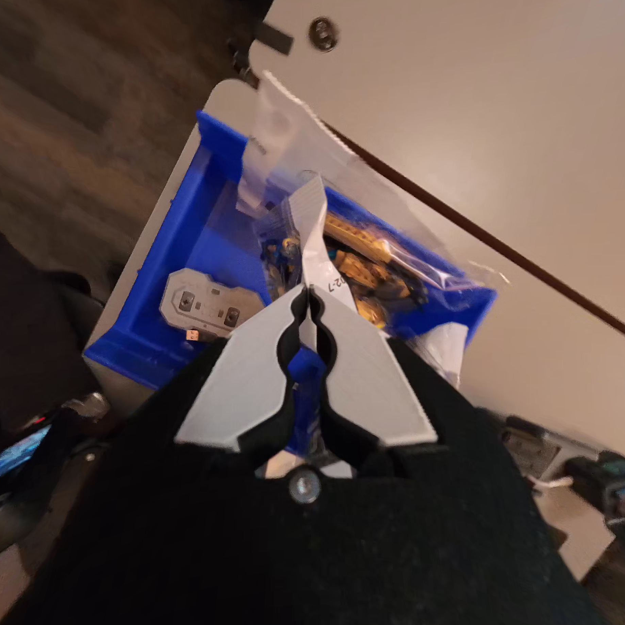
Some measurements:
Query: Which is closer: the spot at (x=515, y=297), the grey controller at (x=207, y=306)?
Result: The grey controller at (x=207, y=306)
Query: Estimate how far the grey controller at (x=207, y=306) lies from the blue bin at (x=194, y=241) in the physical scene. [m]
Result: Approx. 0.078 m
Query: Compute the depth of the blue bin at (x=194, y=241) in camera coordinates. [m]
Result: Approx. 0.305 m
Query: What is the true 3D distance from the spot at (x=554, y=492) to the spot at (x=68, y=98) (m)?
Result: Approx. 1.571 m
Query: Give me the difference in range between the spot at (x=572, y=470) and the spot at (x=137, y=286), the first being farther. [m]
Result: Approx. 0.097 m
Query: Does the spot at (x=68, y=98) appear closer to the camera than the spot at (x=606, y=257) in this picture? Return a boolean.
Result: False
Query: please estimate depth for the spot at (x=606, y=525)
[m]
Result: Approx. 0.334 m
Query: From the camera, how far is the spot at (x=554, y=492) (m)?
Result: Approx. 0.382 m
